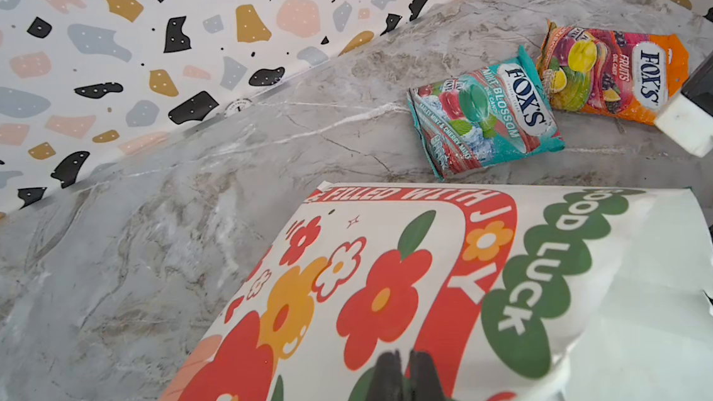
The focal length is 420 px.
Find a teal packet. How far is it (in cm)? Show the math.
Pixel: (483, 115)
Edges: (424, 142), (545, 96)
Apparent size = √((545 − 424)² + (142 − 96)²) = 129 px
Physical size ≈ 14.2 cm
Depth = focal length × physical size ÷ apparent size = 420 × 14.2 ÷ 129 = 46.2 cm
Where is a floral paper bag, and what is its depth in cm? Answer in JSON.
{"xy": [466, 272], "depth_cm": 13.4}
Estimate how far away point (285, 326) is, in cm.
17.8
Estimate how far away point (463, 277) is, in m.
0.133
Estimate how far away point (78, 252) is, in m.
0.442
